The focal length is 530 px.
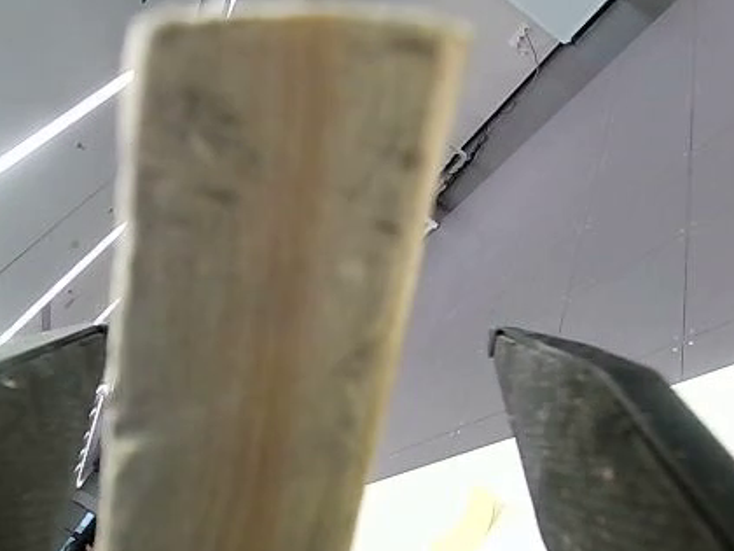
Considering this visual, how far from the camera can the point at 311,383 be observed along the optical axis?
0.229 feet

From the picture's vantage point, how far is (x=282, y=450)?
7.0cm

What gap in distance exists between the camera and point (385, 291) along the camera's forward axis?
0.068 metres

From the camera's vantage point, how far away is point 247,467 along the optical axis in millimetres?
69

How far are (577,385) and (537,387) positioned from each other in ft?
0.037

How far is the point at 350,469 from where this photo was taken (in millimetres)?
72

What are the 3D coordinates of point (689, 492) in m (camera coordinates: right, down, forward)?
(0.033, 0.022, 0.058)

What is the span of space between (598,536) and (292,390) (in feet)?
0.140

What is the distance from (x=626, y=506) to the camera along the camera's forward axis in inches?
2.55

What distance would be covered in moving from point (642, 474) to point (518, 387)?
30 mm

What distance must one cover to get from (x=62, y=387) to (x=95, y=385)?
0.010 meters

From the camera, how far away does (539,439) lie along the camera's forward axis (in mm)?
85

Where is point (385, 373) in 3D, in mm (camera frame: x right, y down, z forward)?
(2, 13, 72)

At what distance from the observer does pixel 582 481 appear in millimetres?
73

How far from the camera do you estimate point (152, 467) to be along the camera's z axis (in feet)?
0.212

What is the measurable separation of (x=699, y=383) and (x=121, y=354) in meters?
0.426

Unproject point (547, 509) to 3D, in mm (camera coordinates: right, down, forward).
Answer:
(27, 35, 81)
